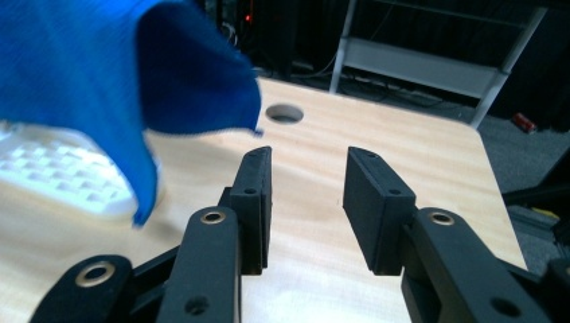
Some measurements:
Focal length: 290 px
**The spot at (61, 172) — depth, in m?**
0.254 m

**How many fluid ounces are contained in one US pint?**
16 fluid ounces

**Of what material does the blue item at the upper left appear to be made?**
Soft fabric

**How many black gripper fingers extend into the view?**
Two

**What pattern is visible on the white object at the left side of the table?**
It displays a regular grid of small, repeated shapes.

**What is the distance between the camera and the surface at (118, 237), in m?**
0.224 m

